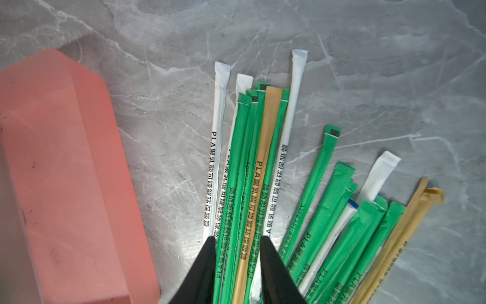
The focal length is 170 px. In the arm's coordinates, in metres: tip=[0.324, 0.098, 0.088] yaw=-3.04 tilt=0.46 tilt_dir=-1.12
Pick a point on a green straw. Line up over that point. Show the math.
Green straw: at (333, 131)
Going straight down, the gripper lands at: (251, 203)
Error right in the picture: about 0.073 m
Error up in the picture: about 0.064 m
Picture right, in the arm's axes = (cos(yaw), sin(yaw)) = (cos(-3.04), sin(-3.04)) = (-0.995, -0.101)
Picture up, in the arm's axes = (-sin(yaw), cos(yaw)) = (0.101, -0.995)
Move = error right * picture right + error up * picture up = 0.073 * (-0.995, -0.101) + 0.064 * (0.101, -0.995) = (-0.066, -0.071) m
Goal = tip + move = (0.324, 0.098) + (-0.066, -0.071) = (0.258, 0.027) m
Length of the move = sqrt((-0.066)^2 + (-0.071)^2) = 0.097 m
Lined up before moving (within 0.02 m)? 0.097 >= 0.02, so no
